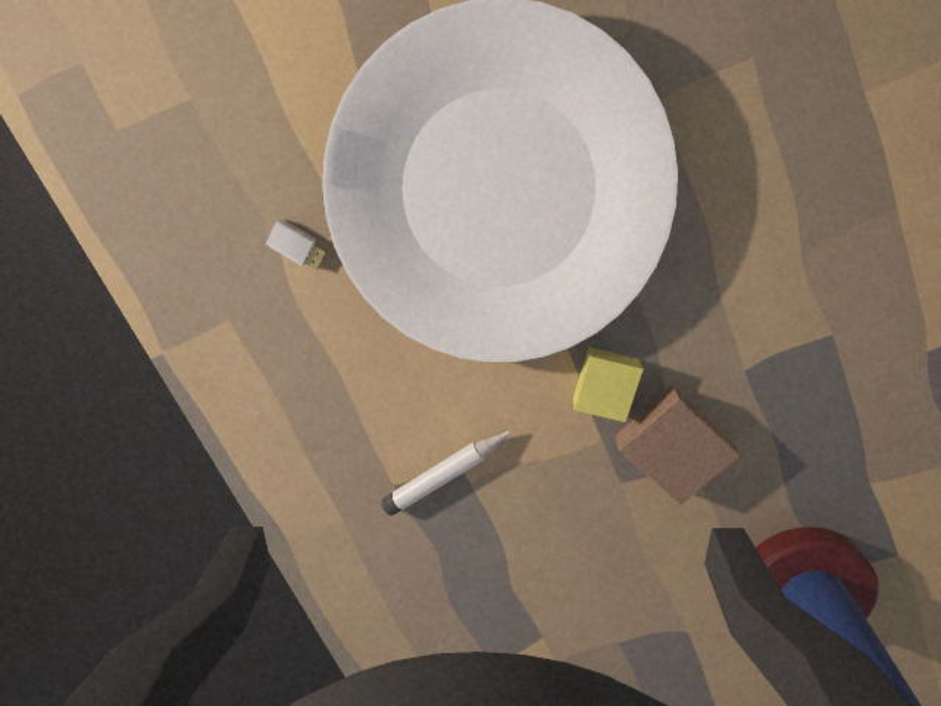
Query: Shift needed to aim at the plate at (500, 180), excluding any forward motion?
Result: right: 0.008 m, up: 0.011 m
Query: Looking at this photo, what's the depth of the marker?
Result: 0.472 m
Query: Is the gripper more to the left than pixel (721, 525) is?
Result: yep
